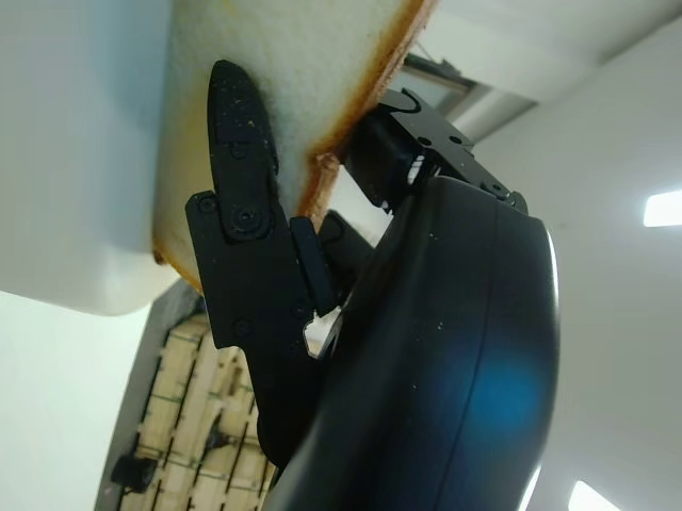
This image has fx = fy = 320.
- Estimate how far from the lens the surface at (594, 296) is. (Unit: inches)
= 81
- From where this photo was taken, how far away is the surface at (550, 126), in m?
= 2.93
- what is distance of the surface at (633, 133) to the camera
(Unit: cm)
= 219
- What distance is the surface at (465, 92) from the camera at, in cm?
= 345
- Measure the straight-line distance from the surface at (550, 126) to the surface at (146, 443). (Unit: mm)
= 4682
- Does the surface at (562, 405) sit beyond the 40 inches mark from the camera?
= yes
